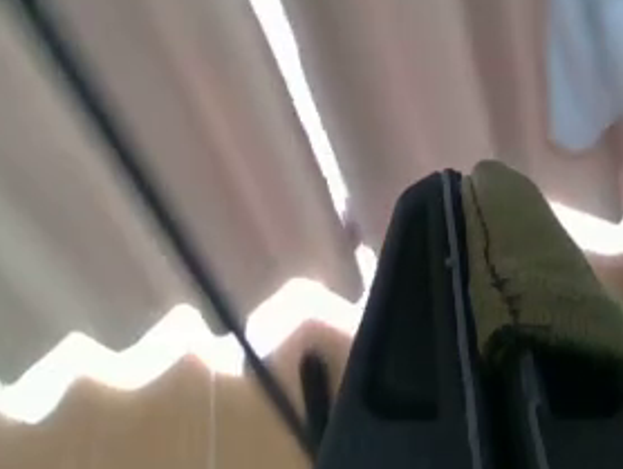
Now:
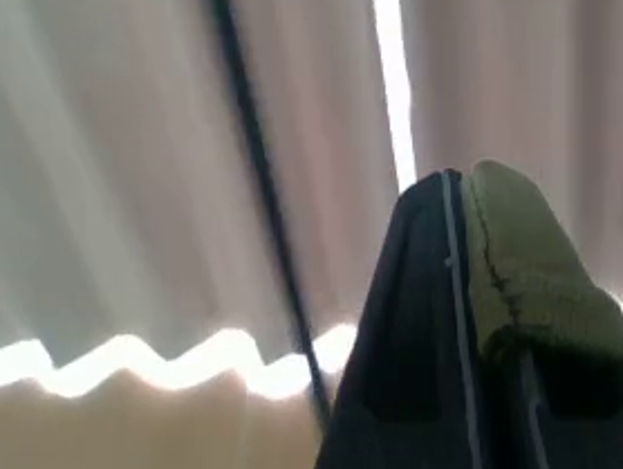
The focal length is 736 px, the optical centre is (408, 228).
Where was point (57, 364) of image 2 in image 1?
[4, 384]
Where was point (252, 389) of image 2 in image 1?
[208, 366]
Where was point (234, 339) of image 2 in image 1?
[178, 323]
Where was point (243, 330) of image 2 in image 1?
[189, 307]
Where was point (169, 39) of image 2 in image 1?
[22, 38]
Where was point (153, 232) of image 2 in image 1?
[65, 236]
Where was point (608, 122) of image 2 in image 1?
[509, 41]
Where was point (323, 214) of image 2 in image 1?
[237, 186]
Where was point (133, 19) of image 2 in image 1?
out of view
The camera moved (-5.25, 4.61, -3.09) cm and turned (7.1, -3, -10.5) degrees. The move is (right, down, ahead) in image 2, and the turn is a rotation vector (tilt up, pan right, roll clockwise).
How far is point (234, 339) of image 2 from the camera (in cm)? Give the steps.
In image 1: (178, 323)
Lens distortion: small
Corrected for the turn = (178, 323) rotated by (-7.1, 3, 10.5) degrees = (194, 374)
Parallax in x = 194 - 234 = -40 px
Pixels from centre = 194 - 408 = -214 px
Depth = (focal length * move right - pixels from centre * move ahead) / parallax = (736 * (-5.25) - (-214) * (-3.09)) / (-40) = (-3864 - 661.26) / (-40) = -4525.26 / (-40) = 113.1 cm
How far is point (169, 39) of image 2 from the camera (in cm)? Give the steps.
In image 1: (22, 38)
Lens distortion: small
Corrected for the turn = (22, 38) rotated by (-7.1, 3, 10.5) degrees = (110, 76)
Parallax in x = 110 - 169 = -59 px
Pixels from centre = 110 - 408 = -298 px
Depth = (focal length * move right - pixels from centre * move ahead) / parallax = (736 * (-5.25) - (-298) * (-3.09)) / (-59) = (-3864 - 920.82) / (-59) = -4784.82 / (-59) = 81.1 cm
